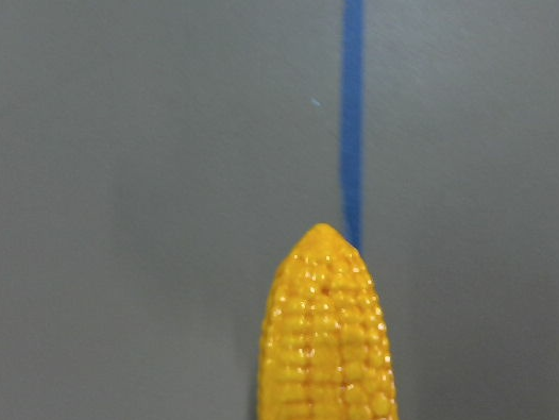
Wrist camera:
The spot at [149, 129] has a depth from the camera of 242 millimeters.
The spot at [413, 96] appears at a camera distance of 233 millimeters.
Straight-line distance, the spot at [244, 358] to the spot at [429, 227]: 102 millimeters.
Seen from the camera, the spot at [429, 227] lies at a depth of 222 millimeters.
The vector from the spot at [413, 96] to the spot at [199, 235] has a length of 122 millimeters.
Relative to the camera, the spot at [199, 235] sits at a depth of 231 millimeters.
